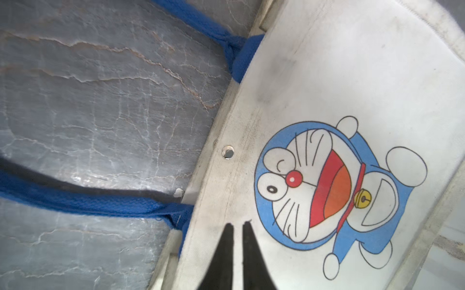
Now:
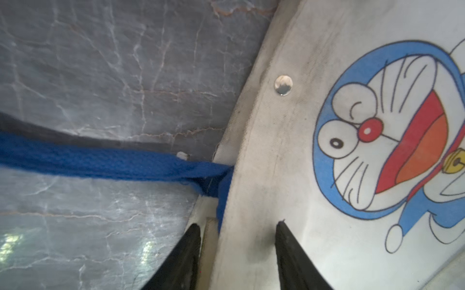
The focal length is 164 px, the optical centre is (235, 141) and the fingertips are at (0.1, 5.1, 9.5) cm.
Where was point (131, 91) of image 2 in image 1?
[152, 151]
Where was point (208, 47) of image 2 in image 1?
[199, 124]
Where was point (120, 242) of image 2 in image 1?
[128, 257]
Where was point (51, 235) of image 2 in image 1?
[84, 248]
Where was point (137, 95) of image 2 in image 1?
[155, 153]
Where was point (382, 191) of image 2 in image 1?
[315, 225]
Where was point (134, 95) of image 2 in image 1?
[153, 153]
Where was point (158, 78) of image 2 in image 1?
[169, 142]
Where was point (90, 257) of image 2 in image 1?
[105, 270]
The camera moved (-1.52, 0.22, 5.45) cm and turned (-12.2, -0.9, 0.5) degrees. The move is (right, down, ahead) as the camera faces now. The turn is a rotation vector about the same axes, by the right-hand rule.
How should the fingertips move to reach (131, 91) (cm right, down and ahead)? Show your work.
Match in image 1: (152, 151)
Lens distortion: small, but non-square pixels can throw off triangulation
Depth ≈ 8.1 cm
Right of the camera ≈ -5.2 cm
Down from the camera ≈ -2.3 cm
Offset = (right, down, depth) - fingertips = (-5.2, -2.3, 8.1) - (0.1, 5.1, 9.5) = (-5.3, -7.4, -1.4) cm
Between the fingers? no
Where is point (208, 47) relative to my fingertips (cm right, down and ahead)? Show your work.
Match in image 1: (199, 124)
Lens distortion: small, but non-square pixels can throw off triangulation
Depth ≈ 8.6 cm
Right of the camera ≈ -1.4 cm
Down from the camera ≈ -4.6 cm
Offset = (right, down, depth) - fingertips = (-1.4, -4.6, 8.6) - (0.1, 5.1, 9.5) = (-1.5, -9.7, -0.9) cm
Between the fingers? no
